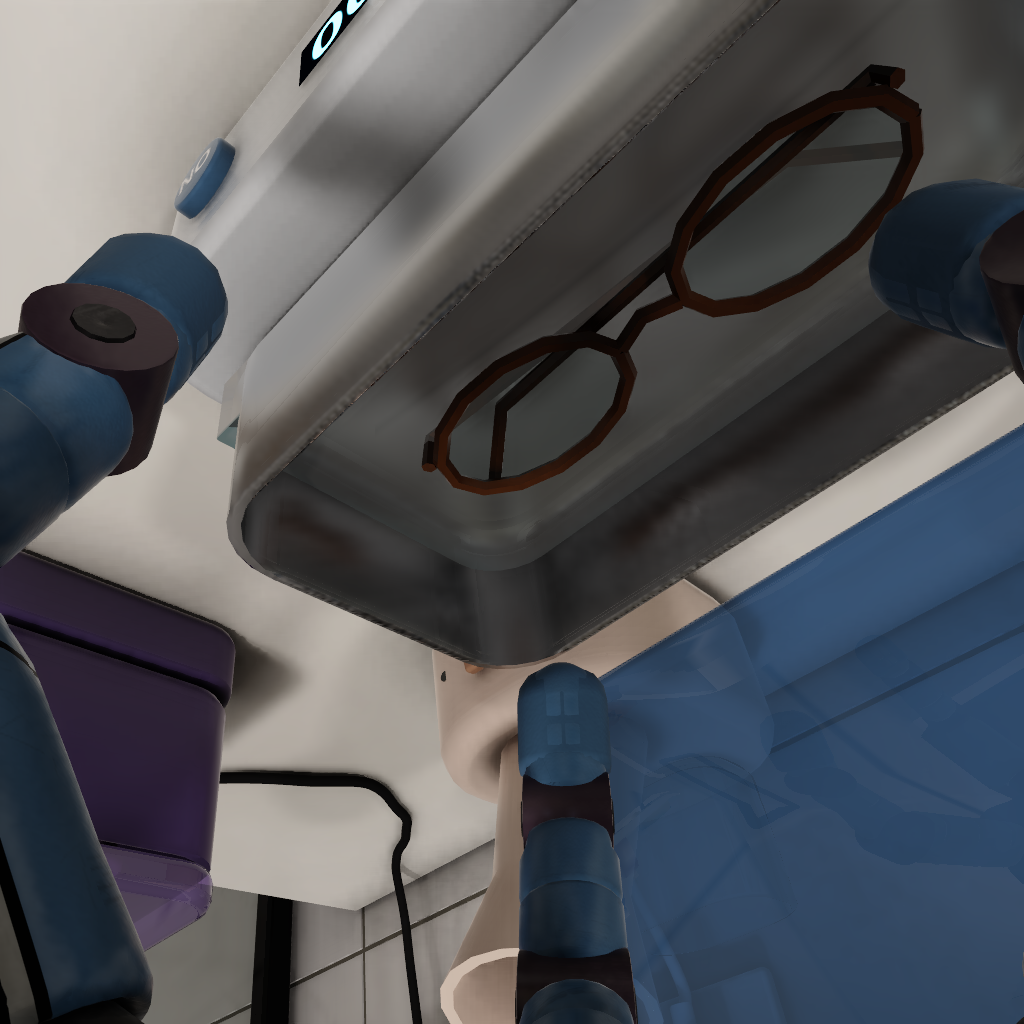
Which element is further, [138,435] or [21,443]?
[138,435]

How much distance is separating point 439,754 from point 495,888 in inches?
8.31

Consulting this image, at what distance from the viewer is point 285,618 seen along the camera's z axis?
1.218 ft

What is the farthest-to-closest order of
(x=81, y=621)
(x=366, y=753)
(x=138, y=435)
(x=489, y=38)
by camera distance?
(x=366, y=753), (x=81, y=621), (x=489, y=38), (x=138, y=435)

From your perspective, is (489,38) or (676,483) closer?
(489,38)

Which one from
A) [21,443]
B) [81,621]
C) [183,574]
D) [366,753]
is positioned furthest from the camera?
[366,753]

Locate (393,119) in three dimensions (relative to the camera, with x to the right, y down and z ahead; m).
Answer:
(-0.024, -0.080, 0.174)

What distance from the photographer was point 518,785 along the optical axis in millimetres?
308

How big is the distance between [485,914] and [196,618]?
0.177 m

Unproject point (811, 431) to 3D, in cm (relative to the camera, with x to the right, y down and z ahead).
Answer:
(7.0, -1.9, 20.0)

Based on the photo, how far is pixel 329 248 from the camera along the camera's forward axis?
0.193m

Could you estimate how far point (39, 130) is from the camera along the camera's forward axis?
0.698ft

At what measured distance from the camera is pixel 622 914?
14.2 cm

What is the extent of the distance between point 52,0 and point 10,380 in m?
0.162

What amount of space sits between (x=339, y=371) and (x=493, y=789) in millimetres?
251

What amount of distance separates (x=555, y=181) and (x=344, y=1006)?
0.648 m

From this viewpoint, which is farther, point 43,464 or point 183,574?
point 183,574

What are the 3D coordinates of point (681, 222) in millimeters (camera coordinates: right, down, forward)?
(33, -57, 167)

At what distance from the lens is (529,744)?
6.37 inches

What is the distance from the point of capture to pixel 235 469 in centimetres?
17.9

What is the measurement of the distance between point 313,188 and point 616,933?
0.511 feet

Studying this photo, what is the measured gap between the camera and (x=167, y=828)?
0.299 meters

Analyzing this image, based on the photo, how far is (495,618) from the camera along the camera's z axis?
23.9 centimetres
